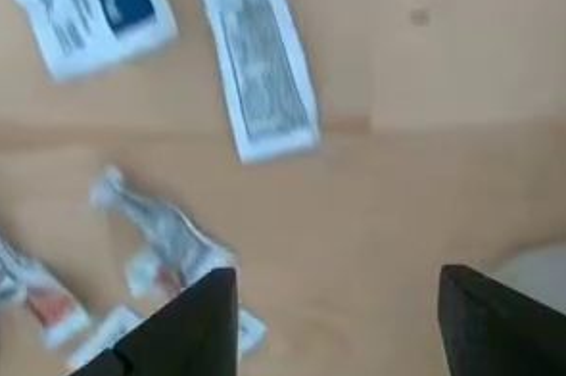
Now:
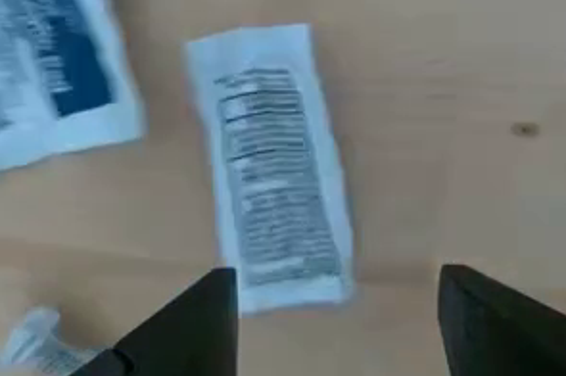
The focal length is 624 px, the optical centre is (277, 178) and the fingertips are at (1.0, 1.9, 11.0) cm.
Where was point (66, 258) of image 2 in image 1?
[126, 134]
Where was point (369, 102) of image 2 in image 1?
[318, 6]
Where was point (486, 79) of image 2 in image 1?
out of view
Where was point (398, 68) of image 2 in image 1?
out of view
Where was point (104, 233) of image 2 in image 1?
[151, 113]
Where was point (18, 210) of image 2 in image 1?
[92, 103]
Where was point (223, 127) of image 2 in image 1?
[224, 32]
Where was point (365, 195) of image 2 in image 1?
[321, 70]
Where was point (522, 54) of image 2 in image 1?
out of view
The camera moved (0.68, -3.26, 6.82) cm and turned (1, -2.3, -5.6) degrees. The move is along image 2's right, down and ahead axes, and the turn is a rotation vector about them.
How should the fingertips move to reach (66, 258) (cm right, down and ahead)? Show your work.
Match in image 1: (126, 134)
Lens distortion: small
Without the rotation = (126, 134) rotated by (-1, 2.3, 5.6) degrees = (157, 132)
Parallax in y = 132 - 258 = -126 px
Pixels from centre = 132 - 178 = -46 px
Depth = (focal length × move down - pixels from centre × move ahead) / parallax = (624 × (-3.26) - (-46) × 6.82) / (-126) = (-2034.24 - (-313.72)) / (-126) = -1720.52 / (-126) = 13.7 cm
Right of the camera = (x - centre x) × depth / focal length = (66 - 277) × 13.7 / 624 = -4.6 cm
Down from the camera = (y - centre y) × depth / focal length = (258 - 178) × 13.7 / 624 = 1.8 cm
Offset = (right, down, depth) - fingertips = (-4.6, 1.8, 13.7) - (1.0, 1.9, 11.0) = (-5.6, -0.1, 2.7) cm
Would the fingertips close on that exact spot? no
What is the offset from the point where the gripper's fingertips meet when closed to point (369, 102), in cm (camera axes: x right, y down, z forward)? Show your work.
Match in image 1: (318, 6)
Lens distortion: small
Without the rotation = (318, 6) rotated by (-1, 2.3, 5.6) degrees = (359, 23)
Parallax in y = 23 - 102 = -79 px
Pixels from centre = 23 - 178 = -155 px
Depth = (focal length × move down - pixels from centre × move ahead) / parallax = (624 × (-3.26) - (-155) × 6.82) / (-79) = (-2034.24 - (-1057.1)) / (-79) = -977.14 / (-79) = 12.4 cm
Right of the camera = (x - centre x) × depth / focal length = (369 - 277) × 12.4 / 624 = 1.8 cm
Down from the camera = (y - centre y) × depth / focal length = (102 - 178) × 12.4 / 624 = -1.5 cm
Offset = (right, down, depth) - fingertips = (1.8, -1.5, 12.4) - (1.0, 1.9, 11.0) = (0.8, -3.4, 1.4) cm
Would the fingertips close on that exact spot? no
